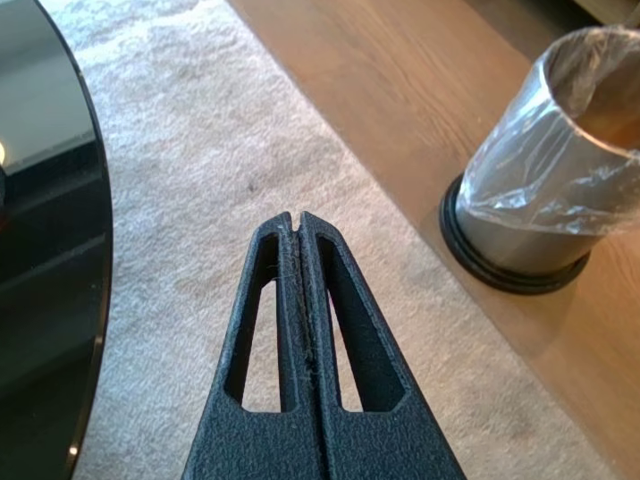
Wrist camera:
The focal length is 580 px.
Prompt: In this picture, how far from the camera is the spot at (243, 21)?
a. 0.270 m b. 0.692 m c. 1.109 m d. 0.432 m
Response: c. 1.109 m

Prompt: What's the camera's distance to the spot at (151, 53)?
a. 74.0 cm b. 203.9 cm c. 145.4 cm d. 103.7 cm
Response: d. 103.7 cm

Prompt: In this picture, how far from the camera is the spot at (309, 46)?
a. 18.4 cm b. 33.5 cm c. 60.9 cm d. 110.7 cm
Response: d. 110.7 cm

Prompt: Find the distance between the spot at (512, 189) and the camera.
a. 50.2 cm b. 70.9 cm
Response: b. 70.9 cm

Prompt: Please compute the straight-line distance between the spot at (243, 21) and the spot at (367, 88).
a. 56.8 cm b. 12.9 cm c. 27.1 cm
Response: c. 27.1 cm

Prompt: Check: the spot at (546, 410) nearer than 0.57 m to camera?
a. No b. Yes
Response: a. No

